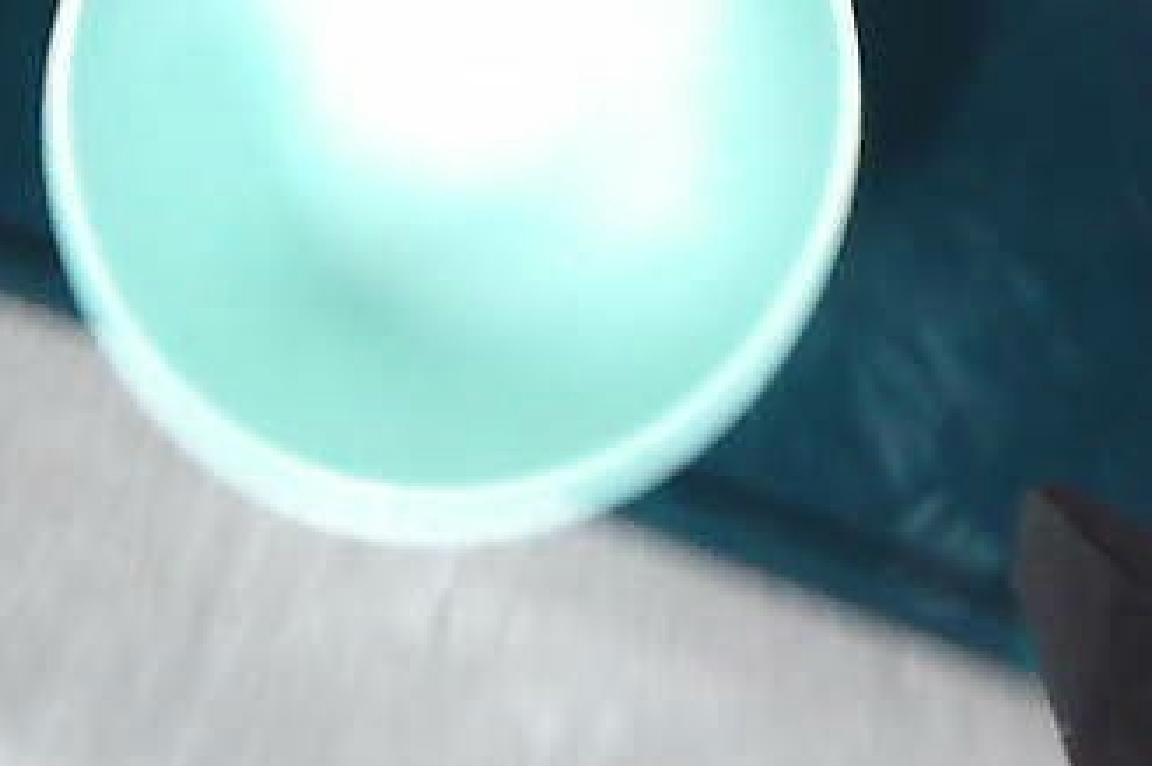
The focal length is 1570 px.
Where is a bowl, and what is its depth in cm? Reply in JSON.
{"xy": [446, 99], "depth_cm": 27.6}
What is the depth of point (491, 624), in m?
0.279
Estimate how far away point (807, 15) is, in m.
0.219
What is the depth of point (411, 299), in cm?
26.5
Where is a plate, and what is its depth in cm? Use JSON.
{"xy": [1150, 29], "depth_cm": 25.4}
